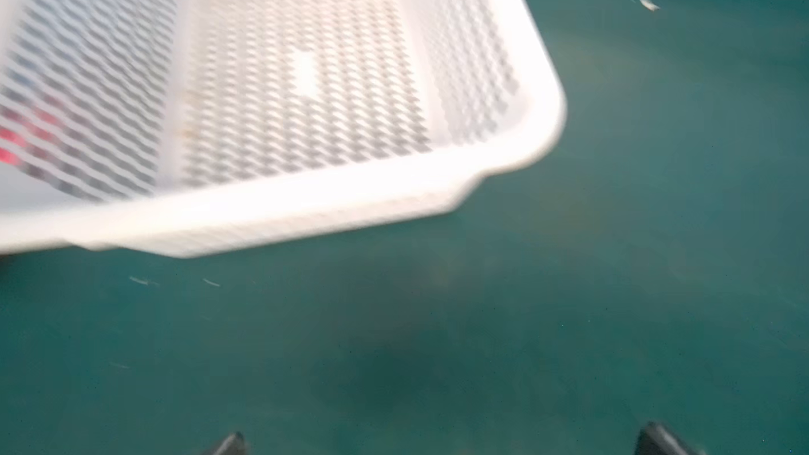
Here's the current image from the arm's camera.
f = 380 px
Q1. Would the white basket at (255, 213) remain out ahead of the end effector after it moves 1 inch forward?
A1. Yep.

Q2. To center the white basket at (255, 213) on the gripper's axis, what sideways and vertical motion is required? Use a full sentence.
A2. To aim the arm at the white basket at (255, 213), jog it 2.8 inches left and 0.7 inches up.

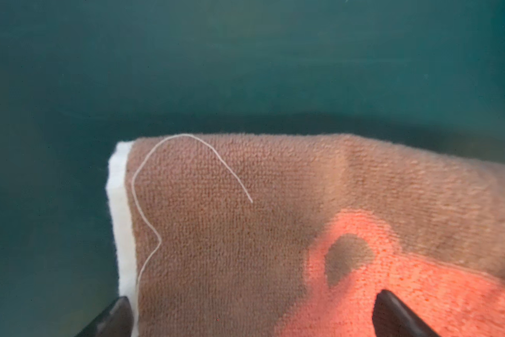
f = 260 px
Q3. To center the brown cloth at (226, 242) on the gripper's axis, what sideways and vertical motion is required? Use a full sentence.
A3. To aim the arm at the brown cloth at (226, 242), jog it 0.4 inches left and 0.4 inches up.

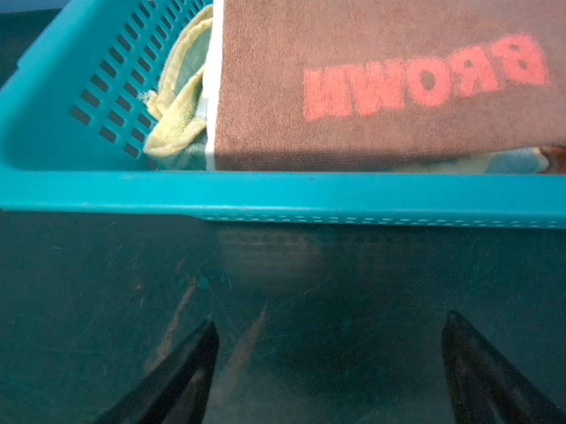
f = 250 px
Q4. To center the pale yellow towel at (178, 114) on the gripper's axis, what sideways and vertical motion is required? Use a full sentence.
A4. To aim the arm at the pale yellow towel at (178, 114), jog it 3.2 inches left and 2.4 inches up.

